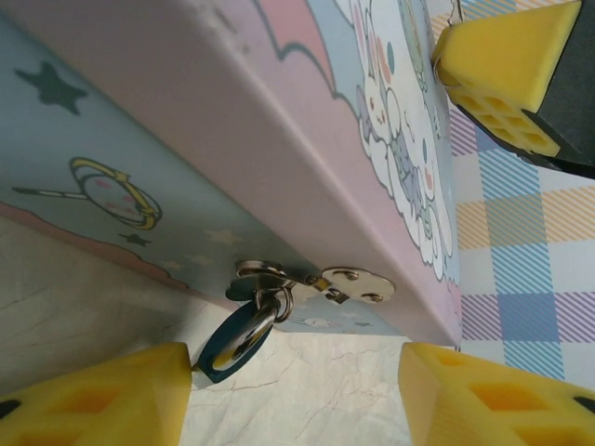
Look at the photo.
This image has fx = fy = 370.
Q1. quick check: the tiny dark-blue padlock near <232, 342> left or right of the tool tip
a. left
b. right
A1. a.

Q2. the metal hasp near <349, 282> relative to the jaws, all three axes please
a. 0.4 in to the right, 1.3 in down, 0.4 in back
b. 0.4 in to the right, 1.3 in up, 0.4 in back
A2. b.

Q3. In the tool frame, where vertically is the tiny dark-blue padlock near <232, 342> compared with the gripper's line of pointing?
A3. 0.4 in up

